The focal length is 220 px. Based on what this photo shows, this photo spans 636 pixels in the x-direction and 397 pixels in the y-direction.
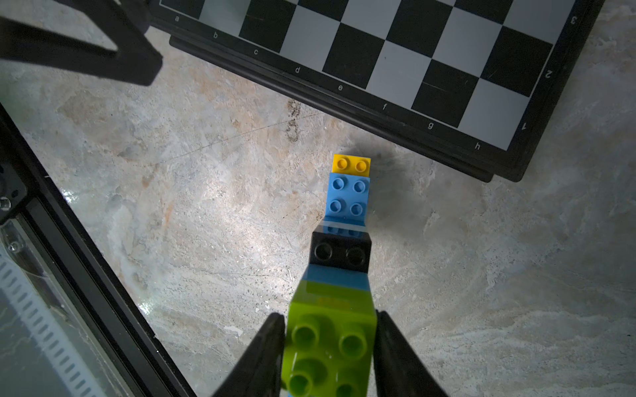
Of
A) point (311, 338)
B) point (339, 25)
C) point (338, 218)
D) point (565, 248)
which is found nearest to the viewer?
point (311, 338)

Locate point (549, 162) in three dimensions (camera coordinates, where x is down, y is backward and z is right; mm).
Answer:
(-29, -210, 212)

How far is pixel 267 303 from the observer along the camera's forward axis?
9.79 inches

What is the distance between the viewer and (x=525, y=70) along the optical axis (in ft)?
0.58

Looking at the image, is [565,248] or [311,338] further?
[565,248]

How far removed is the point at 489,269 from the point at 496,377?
10.9 centimetres

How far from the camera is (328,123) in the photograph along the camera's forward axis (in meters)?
0.23

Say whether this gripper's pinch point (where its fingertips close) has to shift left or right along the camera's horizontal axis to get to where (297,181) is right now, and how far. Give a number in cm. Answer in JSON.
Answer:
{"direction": "left", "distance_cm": 2.9}

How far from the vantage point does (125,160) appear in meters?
0.25

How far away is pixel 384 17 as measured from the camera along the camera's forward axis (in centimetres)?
17.9

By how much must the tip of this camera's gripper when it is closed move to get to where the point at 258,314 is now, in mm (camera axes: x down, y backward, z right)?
(73, -156, -75)

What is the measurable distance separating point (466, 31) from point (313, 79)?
12.4cm

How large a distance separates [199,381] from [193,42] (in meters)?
0.34

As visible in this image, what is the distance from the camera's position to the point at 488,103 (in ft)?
0.58

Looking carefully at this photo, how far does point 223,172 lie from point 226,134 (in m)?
0.04

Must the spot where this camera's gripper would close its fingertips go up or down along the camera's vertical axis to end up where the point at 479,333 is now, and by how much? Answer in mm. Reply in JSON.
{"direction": "down", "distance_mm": 82}

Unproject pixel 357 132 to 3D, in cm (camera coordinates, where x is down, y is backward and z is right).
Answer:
(-5.9, -22.4, 3.3)

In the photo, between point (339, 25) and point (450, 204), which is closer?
point (339, 25)

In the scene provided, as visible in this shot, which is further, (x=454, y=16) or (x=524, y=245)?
(x=524, y=245)

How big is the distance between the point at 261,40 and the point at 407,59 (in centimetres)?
12.4

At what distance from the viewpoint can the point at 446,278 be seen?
0.23 meters

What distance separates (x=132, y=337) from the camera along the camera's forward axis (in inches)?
10.51

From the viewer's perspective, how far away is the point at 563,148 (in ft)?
0.68

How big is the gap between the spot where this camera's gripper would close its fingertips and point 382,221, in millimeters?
150

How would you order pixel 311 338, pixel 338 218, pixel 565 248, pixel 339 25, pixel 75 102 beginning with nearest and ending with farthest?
pixel 311 338 < pixel 338 218 < pixel 339 25 < pixel 565 248 < pixel 75 102

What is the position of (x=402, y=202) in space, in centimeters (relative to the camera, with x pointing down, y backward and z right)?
(0.6, -22.7, 8.0)

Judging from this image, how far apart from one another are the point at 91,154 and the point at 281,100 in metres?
0.23
